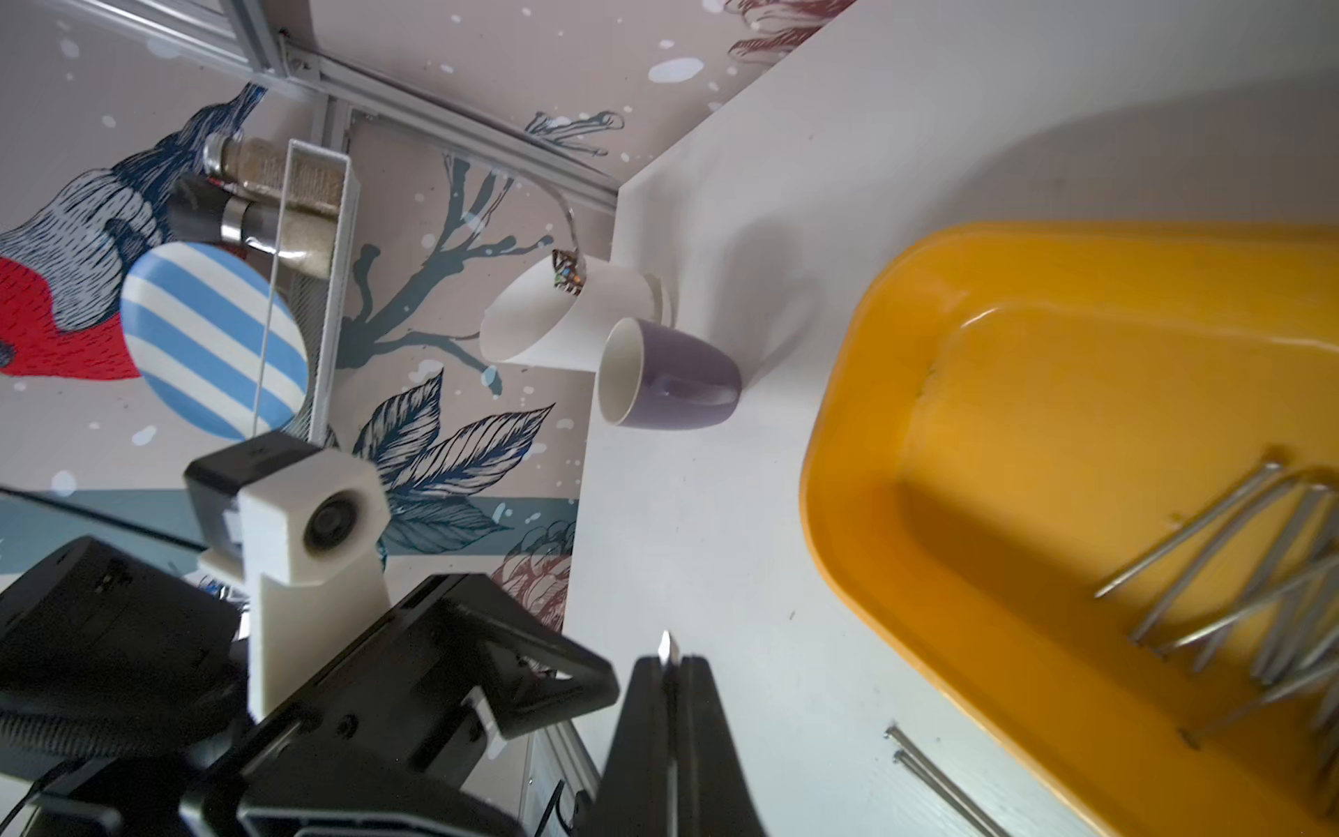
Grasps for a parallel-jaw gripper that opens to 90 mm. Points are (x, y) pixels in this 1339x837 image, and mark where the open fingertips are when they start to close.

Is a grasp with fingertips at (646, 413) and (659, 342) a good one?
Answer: No

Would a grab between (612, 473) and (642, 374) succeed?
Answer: No

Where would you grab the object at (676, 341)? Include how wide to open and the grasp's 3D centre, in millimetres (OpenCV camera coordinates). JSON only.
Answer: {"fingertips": [[642, 437], [663, 318]], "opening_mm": 90, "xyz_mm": [-15, -27, 379]}

